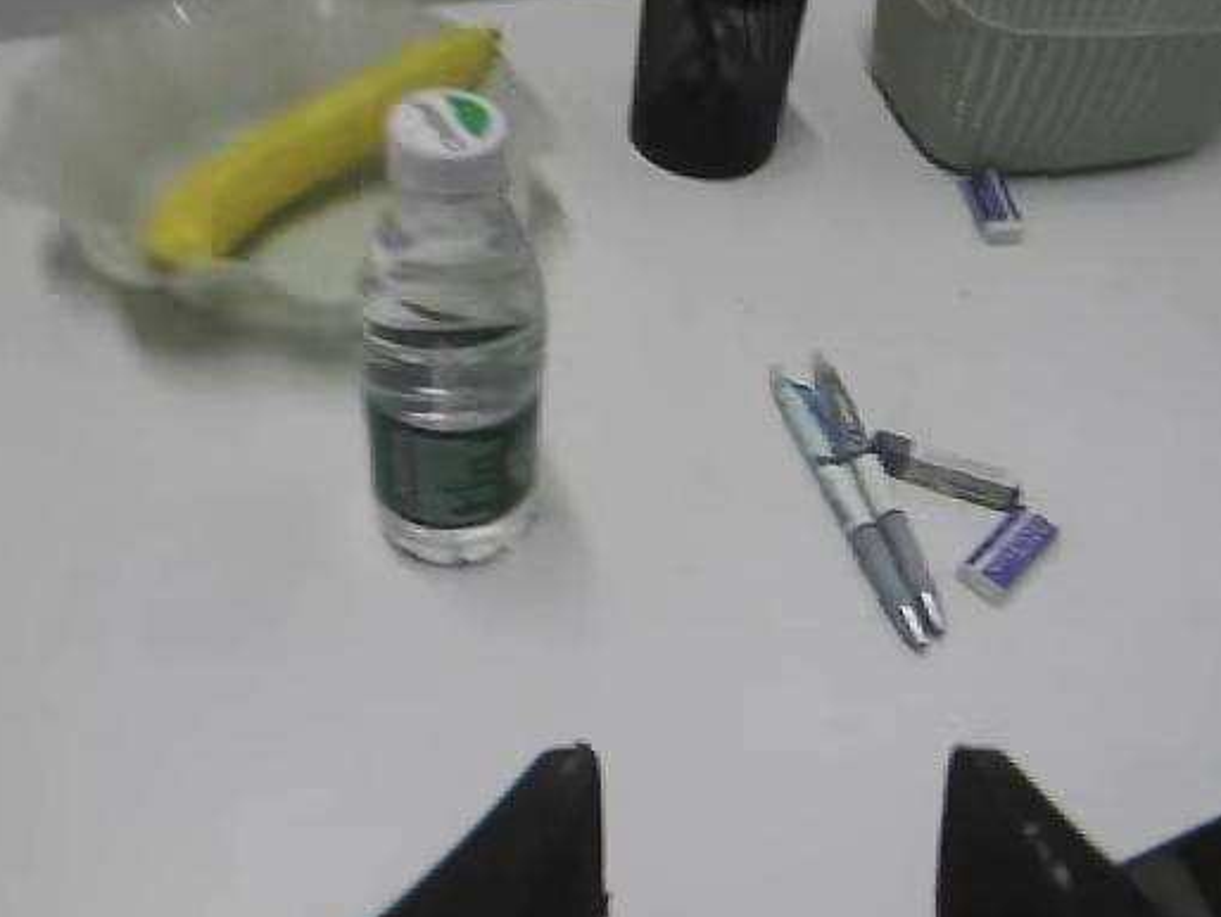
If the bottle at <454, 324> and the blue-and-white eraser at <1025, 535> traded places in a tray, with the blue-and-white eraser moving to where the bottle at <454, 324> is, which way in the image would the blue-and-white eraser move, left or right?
left
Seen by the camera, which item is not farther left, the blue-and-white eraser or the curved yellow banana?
the blue-and-white eraser
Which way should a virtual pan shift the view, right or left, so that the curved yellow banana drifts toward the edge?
right
